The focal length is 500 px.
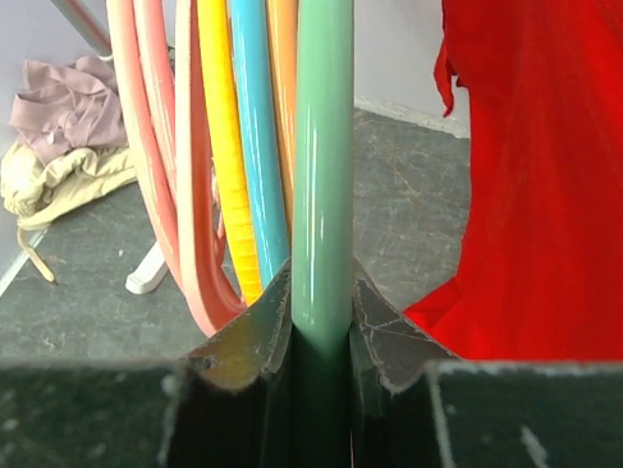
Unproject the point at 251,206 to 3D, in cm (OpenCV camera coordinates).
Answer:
(-1.8, -0.8, 15.1)

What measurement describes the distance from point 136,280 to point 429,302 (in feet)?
1.23

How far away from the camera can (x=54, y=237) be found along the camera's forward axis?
0.77 metres

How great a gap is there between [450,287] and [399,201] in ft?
0.45

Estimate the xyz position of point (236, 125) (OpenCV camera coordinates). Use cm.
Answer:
(-2.4, -3.4, 15.6)

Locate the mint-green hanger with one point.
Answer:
[325,100]

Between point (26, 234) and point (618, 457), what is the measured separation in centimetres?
88.3

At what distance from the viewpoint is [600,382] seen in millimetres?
33

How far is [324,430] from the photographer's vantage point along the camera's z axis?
9.4 cm

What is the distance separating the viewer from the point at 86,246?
73.8 centimetres

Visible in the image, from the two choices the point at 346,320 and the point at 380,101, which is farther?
the point at 380,101

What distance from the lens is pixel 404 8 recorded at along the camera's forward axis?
0.52m

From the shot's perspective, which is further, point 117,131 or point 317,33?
point 117,131

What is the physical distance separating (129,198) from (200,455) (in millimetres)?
760

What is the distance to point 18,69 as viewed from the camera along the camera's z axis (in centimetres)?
73.5

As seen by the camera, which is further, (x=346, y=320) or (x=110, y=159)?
(x=110, y=159)

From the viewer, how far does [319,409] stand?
9.5cm

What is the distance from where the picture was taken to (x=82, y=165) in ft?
2.38
